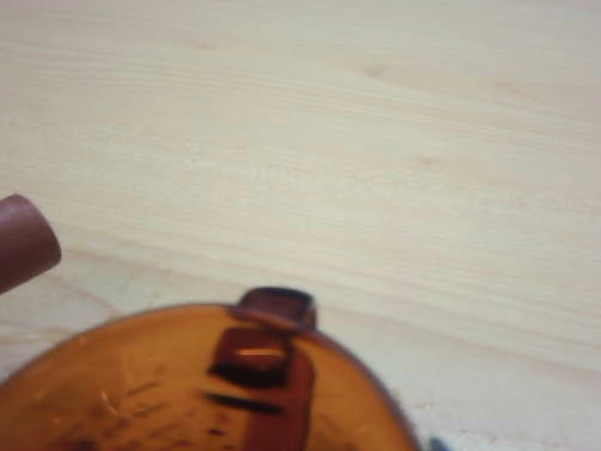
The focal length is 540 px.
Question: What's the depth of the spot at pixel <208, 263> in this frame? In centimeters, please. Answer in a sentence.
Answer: The distance between the lens and the spot at pixel <208, 263> is 17.5 centimeters.

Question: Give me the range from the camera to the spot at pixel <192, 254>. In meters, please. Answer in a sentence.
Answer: The camera is separated from the spot at pixel <192, 254> by 0.177 meters.

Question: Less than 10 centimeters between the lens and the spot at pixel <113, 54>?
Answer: No

